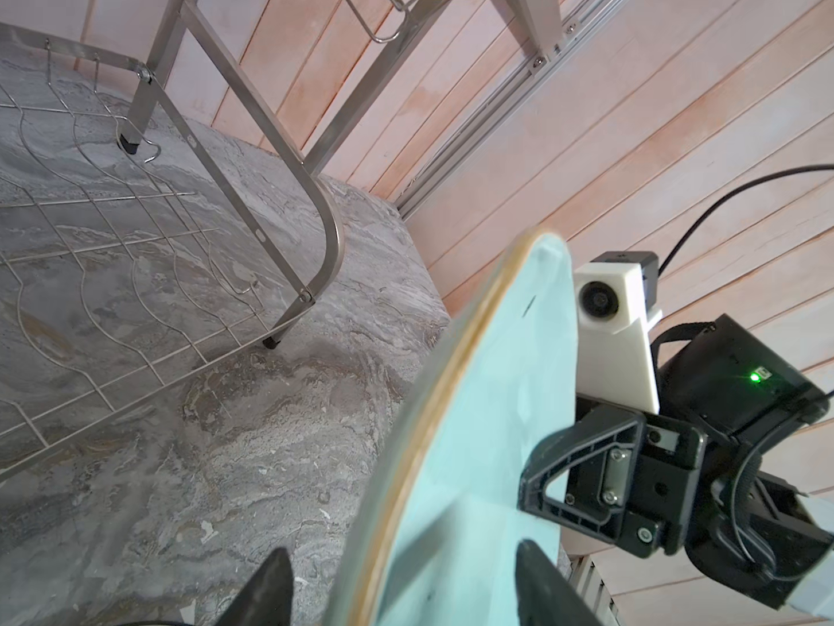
> In gripper-forward terms, how far away is the dish rack at x=49, y=305 from the tips?
1: 31.3 cm
2: 18.8 cm
2
> For alignment with the dish rack at x=49, y=305, what lateral step should the arm take?
1: left by 24.8 cm
2: right by 24.8 cm
1
